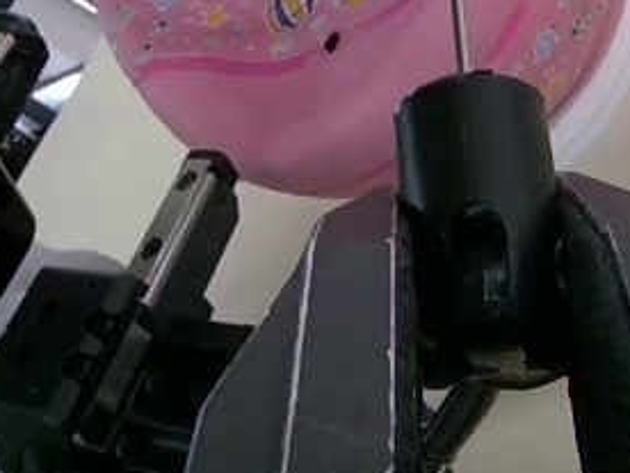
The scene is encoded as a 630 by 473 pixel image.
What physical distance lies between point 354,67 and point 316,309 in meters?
0.18

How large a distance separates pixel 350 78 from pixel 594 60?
0.07 meters

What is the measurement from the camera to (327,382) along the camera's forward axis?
6.7 cm

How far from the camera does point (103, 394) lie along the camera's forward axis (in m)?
0.20

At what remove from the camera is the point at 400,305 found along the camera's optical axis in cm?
7.3

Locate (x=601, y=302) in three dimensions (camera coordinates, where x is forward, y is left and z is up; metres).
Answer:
(0.075, -0.024, -0.006)

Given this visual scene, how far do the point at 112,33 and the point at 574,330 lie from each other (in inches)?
10.14

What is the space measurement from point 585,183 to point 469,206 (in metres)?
0.01

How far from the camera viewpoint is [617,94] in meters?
0.27

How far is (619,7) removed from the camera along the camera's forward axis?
0.792 ft

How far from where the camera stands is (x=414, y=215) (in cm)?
9.1

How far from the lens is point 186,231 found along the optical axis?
21.7 cm

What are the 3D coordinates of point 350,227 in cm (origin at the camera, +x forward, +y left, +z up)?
(8.7, -0.4, 0.1)

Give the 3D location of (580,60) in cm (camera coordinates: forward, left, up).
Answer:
(24.0, -7.4, 4.9)

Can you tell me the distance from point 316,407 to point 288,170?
0.20m

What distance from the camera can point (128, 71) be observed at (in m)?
0.30

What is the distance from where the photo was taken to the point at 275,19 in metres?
0.29
